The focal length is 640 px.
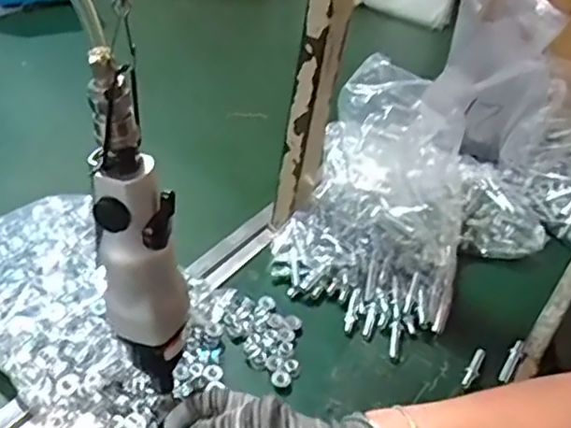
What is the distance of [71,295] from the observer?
55.1 centimetres

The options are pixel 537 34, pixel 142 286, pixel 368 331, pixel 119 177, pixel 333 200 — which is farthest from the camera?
pixel 537 34

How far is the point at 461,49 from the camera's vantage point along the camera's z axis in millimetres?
860

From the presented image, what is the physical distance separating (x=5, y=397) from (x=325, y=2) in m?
0.417

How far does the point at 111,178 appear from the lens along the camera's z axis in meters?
0.356

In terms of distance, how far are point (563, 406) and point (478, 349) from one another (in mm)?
201

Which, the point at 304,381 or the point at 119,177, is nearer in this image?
the point at 119,177

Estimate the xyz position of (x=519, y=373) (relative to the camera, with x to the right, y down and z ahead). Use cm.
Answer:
(22.0, 15.0, 60.9)

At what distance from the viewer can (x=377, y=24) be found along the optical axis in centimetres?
131.7

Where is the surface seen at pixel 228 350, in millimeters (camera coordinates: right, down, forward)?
(-51, 123, 569)

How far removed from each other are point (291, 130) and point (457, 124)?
0.207 m

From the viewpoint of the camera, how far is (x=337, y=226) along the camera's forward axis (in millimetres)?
668

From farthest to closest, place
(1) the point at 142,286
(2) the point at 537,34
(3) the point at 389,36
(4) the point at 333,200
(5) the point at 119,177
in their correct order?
1. (3) the point at 389,36
2. (2) the point at 537,34
3. (4) the point at 333,200
4. (1) the point at 142,286
5. (5) the point at 119,177

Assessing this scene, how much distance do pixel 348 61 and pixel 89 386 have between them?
3.546 feet

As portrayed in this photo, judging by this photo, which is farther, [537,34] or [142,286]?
[537,34]

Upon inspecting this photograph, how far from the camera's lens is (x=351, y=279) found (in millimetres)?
637

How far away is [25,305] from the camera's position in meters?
0.537

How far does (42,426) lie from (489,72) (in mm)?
694

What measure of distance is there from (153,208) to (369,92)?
13.77 inches

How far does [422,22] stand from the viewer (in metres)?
1.283

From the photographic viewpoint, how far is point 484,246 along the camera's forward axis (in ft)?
2.382

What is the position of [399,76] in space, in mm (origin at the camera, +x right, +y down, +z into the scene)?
(120, -146, 679)

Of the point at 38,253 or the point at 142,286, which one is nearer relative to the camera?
the point at 142,286
